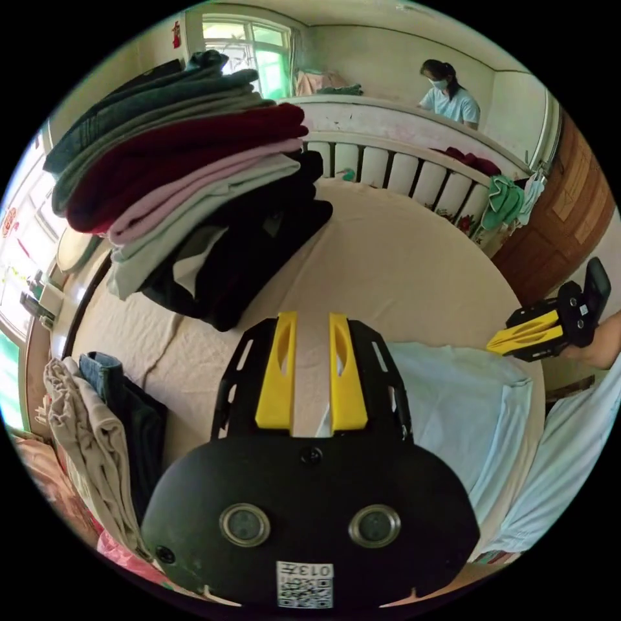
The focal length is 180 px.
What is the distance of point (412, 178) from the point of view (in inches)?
22.58

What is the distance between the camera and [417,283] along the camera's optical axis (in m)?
0.288

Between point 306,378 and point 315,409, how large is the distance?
1.67 inches

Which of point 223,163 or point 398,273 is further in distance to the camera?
point 398,273

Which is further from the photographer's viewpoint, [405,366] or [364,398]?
[405,366]

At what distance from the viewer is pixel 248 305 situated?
279 millimetres

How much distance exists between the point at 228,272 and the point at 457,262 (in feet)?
1.421

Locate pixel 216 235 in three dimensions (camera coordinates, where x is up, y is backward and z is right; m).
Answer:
(0.100, -0.194, -0.120)

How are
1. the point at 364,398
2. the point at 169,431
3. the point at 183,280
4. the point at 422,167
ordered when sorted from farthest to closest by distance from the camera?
the point at 422,167 > the point at 169,431 > the point at 183,280 > the point at 364,398

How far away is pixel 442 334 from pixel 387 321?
9.7cm

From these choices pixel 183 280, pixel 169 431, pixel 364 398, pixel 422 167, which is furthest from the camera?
pixel 422 167

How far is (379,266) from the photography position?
30.4 centimetres

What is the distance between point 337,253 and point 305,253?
0.058m

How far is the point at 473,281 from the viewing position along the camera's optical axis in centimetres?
28.7

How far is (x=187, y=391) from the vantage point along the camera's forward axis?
0.226 m

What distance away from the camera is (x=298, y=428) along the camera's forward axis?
0.686 feet

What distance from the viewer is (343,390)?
0.073m

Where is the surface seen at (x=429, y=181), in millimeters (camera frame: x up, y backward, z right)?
(571, -550, 498)

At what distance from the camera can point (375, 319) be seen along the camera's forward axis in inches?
10.43

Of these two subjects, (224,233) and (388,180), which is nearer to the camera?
(224,233)

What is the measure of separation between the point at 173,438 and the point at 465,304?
1.803 ft

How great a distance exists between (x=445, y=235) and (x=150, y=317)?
0.670 metres

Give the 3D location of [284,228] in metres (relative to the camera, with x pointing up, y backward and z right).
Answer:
(0.140, -0.269, -0.045)
